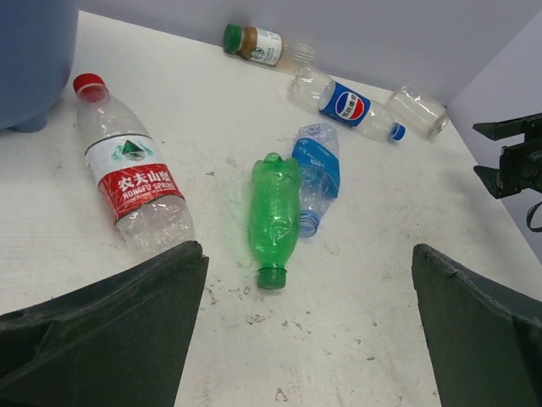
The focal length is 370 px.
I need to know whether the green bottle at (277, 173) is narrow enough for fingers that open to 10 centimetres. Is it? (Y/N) Y
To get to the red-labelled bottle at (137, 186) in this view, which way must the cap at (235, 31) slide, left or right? left
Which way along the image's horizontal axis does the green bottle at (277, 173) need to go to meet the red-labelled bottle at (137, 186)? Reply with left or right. left
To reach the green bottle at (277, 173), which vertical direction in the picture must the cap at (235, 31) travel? down
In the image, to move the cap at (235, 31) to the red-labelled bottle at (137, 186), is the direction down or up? down
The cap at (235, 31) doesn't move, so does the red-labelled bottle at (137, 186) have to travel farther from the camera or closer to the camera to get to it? farther
